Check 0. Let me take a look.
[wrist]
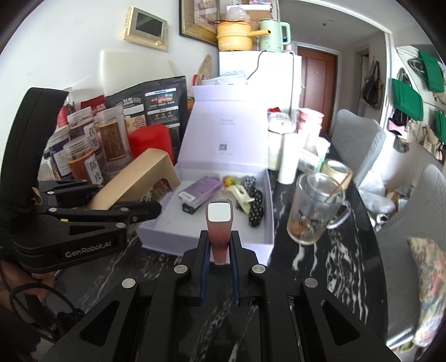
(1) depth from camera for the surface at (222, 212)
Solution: 0.092m
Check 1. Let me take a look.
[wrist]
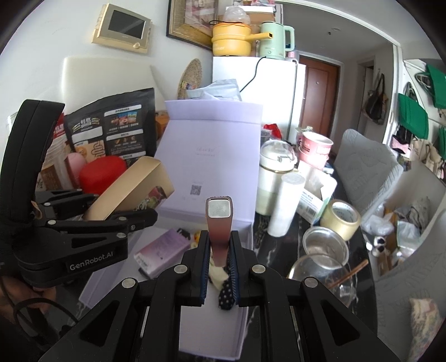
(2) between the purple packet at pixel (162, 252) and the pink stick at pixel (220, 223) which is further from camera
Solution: the purple packet
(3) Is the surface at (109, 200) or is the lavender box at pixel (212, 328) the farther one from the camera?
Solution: the lavender box at pixel (212, 328)
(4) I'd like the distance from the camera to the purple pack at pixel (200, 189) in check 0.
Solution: 0.354m
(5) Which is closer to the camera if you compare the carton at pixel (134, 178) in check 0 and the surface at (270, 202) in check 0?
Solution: the carton at pixel (134, 178) in check 0
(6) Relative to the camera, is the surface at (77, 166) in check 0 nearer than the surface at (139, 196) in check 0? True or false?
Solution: false
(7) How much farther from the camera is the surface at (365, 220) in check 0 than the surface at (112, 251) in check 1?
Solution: 0.217m
